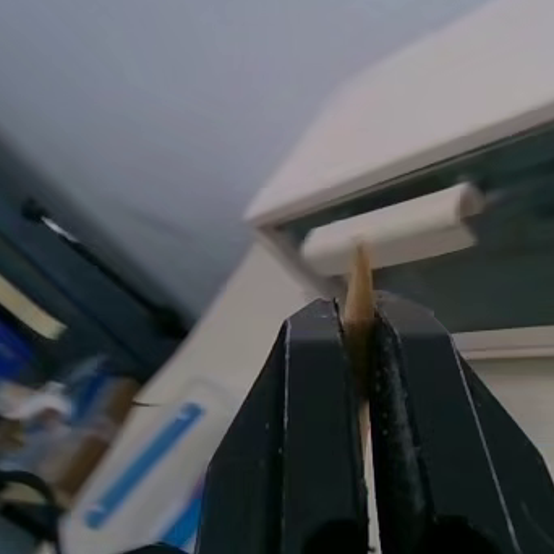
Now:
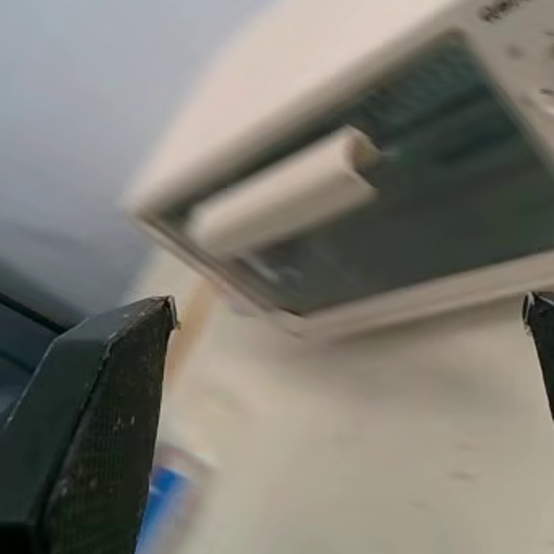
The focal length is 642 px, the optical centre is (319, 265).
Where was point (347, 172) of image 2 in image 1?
[455, 224]
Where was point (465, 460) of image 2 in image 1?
hidden
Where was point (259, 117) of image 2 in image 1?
[382, 159]
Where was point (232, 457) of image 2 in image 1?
hidden
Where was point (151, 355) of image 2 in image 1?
on the gripper
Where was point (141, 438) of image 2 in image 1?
on the gripper
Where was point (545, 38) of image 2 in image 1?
out of view
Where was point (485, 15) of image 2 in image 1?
out of view
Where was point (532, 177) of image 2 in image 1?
out of view
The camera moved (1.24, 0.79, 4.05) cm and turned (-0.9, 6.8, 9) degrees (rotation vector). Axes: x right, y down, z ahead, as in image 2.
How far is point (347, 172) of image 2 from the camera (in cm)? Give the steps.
Same point in image 1: (455, 224)
Lens distortion: small
Without the rotation = (455, 224) rotated by (0.9, -6.8, -9) degrees = (369, 200)
Shift in y = 200 - 172 = 28 px
Pixels from centre = 200 - 265 = -65 px
Depth = (focal length × move down - pixels from centre × move ahead) / shift = (642 × 0.79 - (-65) × 4.05) / 28 = (507.18 - (-263.25)) / 28 = 770.43 / 28 = 27.5 cm
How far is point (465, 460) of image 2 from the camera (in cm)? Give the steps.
Same point in image 1: hidden, so can't triangulate
Depth by eye ≈ 34.9 cm
